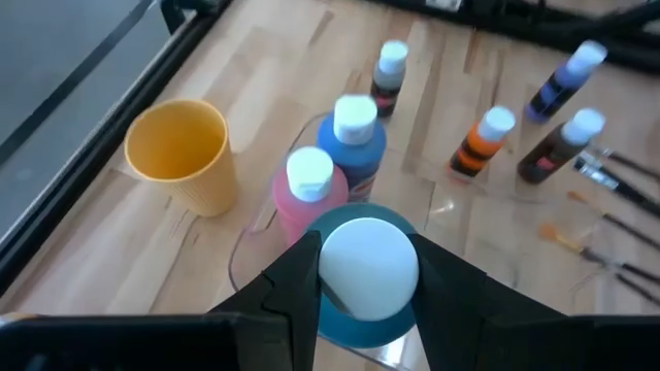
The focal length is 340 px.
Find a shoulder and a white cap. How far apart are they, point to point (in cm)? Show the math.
Shoulder: at (355, 329), depth ≈ 9.9 cm
White cap: at (368, 270), depth ≈ 8.7 cm
Offset across the image ≈ 2.1 cm
Depth offset = 9.9 − 8.7 = 1.2 cm
Distance = √(offset across the image² + depth offset²) = √(2.1² + 1.2²) = 2.4 cm
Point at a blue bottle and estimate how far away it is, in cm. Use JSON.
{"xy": [354, 136], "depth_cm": 21.7}
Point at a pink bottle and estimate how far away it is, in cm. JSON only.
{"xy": [307, 188], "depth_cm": 19.5}
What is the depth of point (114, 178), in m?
0.367
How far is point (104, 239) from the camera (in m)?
0.336
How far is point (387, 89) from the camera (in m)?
0.364
